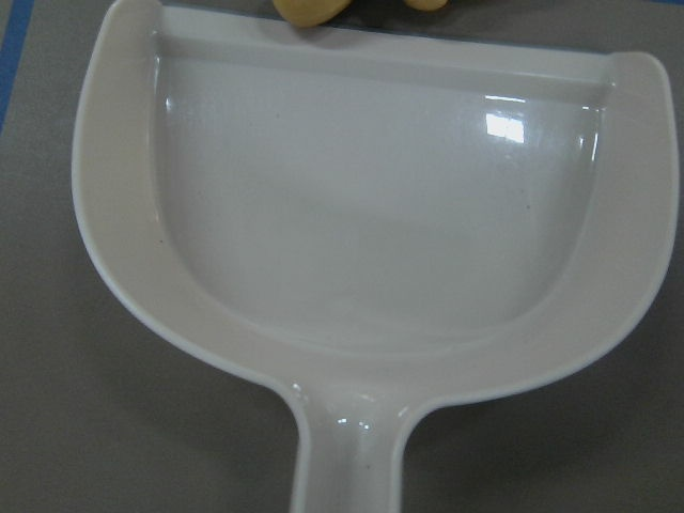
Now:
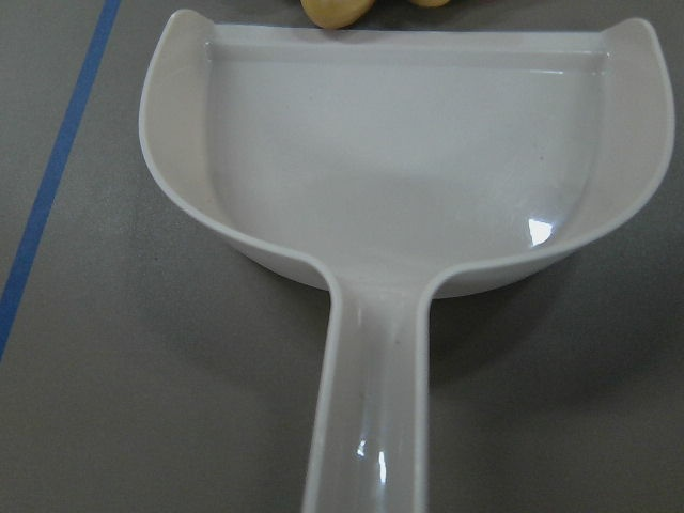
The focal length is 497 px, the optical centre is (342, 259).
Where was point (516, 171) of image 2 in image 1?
[500, 221]
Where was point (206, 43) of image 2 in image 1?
[154, 32]
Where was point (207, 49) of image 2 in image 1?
[155, 40]
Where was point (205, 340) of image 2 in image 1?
[159, 400]
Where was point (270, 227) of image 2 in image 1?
[230, 274]
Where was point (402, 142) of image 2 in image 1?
[379, 178]
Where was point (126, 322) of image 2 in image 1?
[70, 376]
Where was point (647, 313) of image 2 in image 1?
[614, 386]
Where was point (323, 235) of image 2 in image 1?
[288, 286]
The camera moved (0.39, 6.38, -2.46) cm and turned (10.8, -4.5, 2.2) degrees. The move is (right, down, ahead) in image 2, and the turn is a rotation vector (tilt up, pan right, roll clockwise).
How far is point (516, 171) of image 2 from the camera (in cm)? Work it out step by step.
Same point in image 1: (500, 221)
Lens distortion: small
Corrected for the turn = (500, 221) rotated by (-10.8, 4.5, -2.2) degrees = (545, 308)
Disparity in y = 308 - 171 = 137 px
Pixels from centre = 308 - 259 = 49 px
Depth = (focal length * move down - pixels from centre * move ahead) / disparity = (497 * 6.38 - 49 * (-2.46)) / 137 = (3170.86 - (-120.54)) / 137 = 3291.4 / 137 = 24.0 cm
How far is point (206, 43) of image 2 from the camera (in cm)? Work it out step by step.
Same point in image 1: (154, 32)
Lens distortion: small
Corrected for the turn = (154, 32) rotated by (-10.8, 4.5, -2.2) degrees = (201, 147)
Disparity in y = 147 - 43 = 104 px
Pixels from centre = 147 - 259 = -112 px
Depth = (focal length * move down - pixels from centre * move ahead) / disparity = (497 * 6.38 - (-112) * (-2.46)) / 104 = (3170.86 - 275.52) / 104 = 2895.34 / 104 = 27.8 cm
